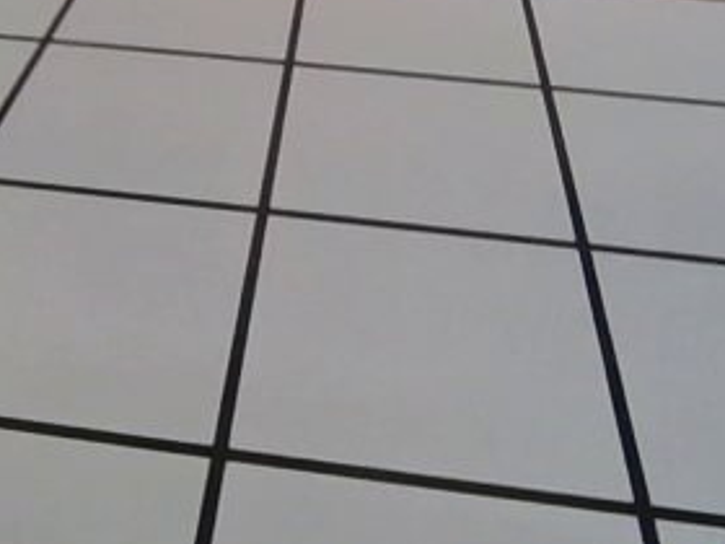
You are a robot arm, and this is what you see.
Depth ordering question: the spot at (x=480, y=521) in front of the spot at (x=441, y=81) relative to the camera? yes
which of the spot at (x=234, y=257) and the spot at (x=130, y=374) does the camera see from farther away the spot at (x=234, y=257)
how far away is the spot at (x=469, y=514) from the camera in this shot 24.5 cm
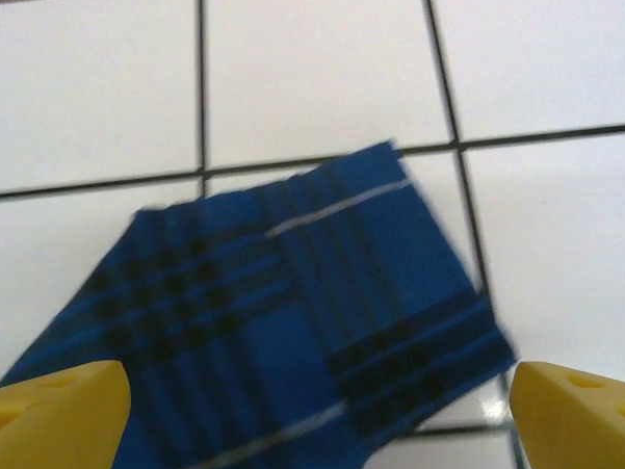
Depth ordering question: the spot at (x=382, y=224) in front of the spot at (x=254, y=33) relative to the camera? yes
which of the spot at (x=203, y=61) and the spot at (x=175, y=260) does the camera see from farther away the spot at (x=203, y=61)
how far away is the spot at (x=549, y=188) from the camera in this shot 15.1 cm
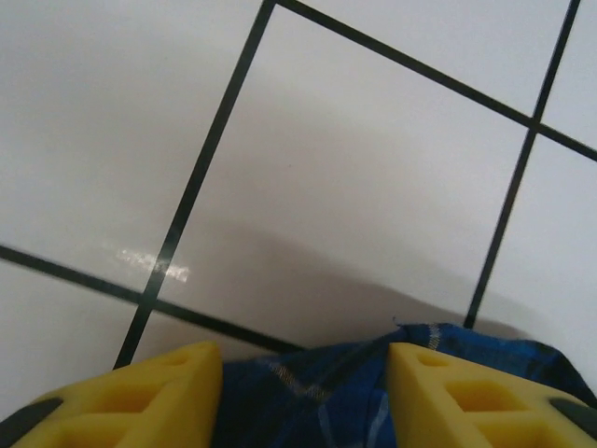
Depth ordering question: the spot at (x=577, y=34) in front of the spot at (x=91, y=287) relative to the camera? no
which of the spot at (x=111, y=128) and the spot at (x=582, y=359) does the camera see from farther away the spot at (x=582, y=359)
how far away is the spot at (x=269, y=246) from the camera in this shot 11.2 cm
